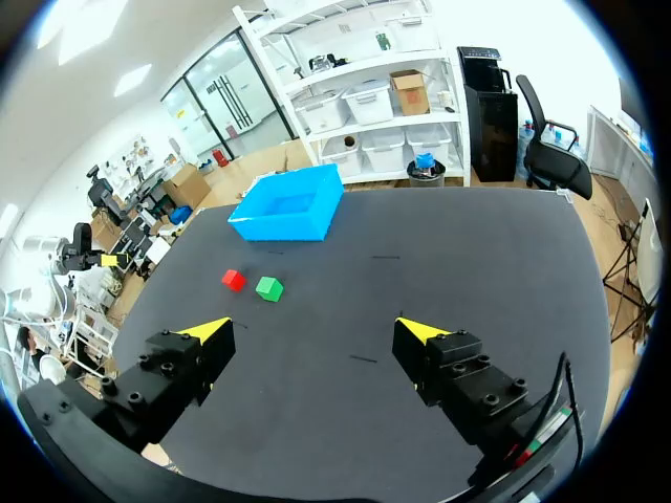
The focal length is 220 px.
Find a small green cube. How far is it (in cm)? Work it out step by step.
Pixel: (268, 287)
Edge pixels: (258, 283), (281, 295)
Span in pixels = sqrt((281 - 258)^2 + (295 - 283)^2) = 26 px
True span: about 4.4 cm
Distance = focal length * true span / span in pixels = 220 * 4.4 / 26 = 37.2 cm
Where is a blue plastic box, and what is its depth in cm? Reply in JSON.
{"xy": [289, 206], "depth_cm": 54.0}
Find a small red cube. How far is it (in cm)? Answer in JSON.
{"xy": [234, 280], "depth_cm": 39.9}
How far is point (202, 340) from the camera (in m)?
0.08
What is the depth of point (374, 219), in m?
0.40
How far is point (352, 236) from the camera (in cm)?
39.6
